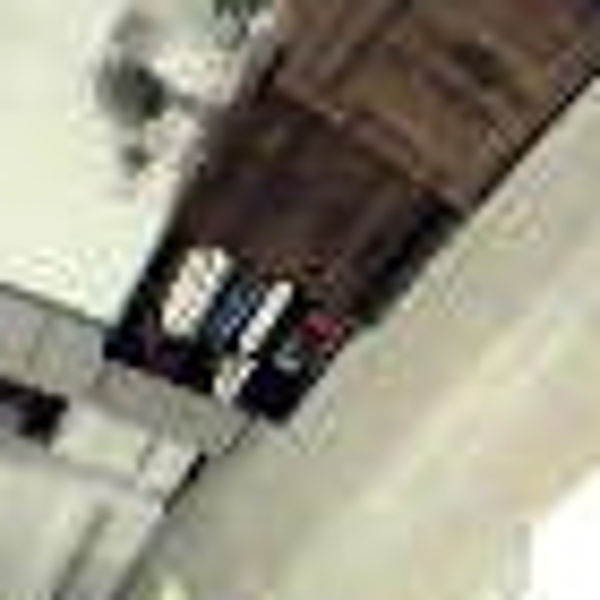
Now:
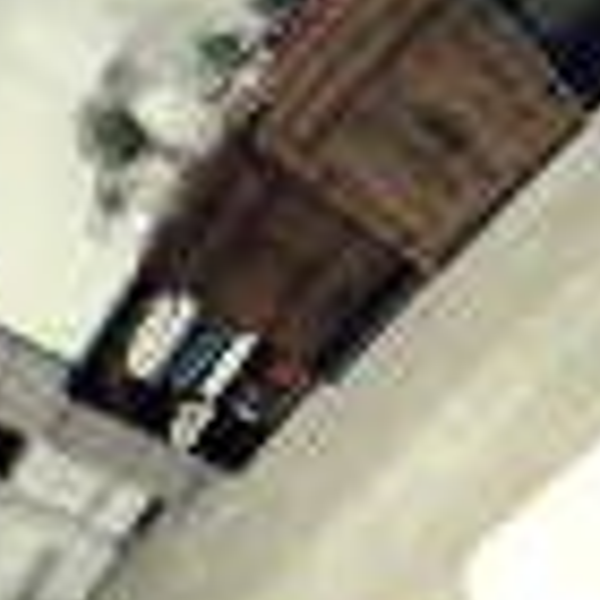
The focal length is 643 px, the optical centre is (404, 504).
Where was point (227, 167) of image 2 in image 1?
[250, 114]
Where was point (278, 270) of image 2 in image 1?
[311, 216]
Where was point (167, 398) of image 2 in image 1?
[206, 354]
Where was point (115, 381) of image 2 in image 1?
[152, 340]
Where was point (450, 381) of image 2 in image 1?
[494, 321]
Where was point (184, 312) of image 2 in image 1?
[217, 266]
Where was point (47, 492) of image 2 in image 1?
[92, 455]
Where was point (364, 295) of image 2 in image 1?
[401, 237]
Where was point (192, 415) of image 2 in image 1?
[233, 370]
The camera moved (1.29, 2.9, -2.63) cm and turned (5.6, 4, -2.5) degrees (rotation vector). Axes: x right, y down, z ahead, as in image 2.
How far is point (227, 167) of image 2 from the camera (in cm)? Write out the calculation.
In image 1: (250, 114)
Lens distortion: too large to triangulate
Depth by eye ≈ 188.5 cm
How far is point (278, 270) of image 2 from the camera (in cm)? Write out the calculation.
In image 1: (311, 216)
Lens distortion: too large to triangulate
Depth by eye ≈ 216.4 cm
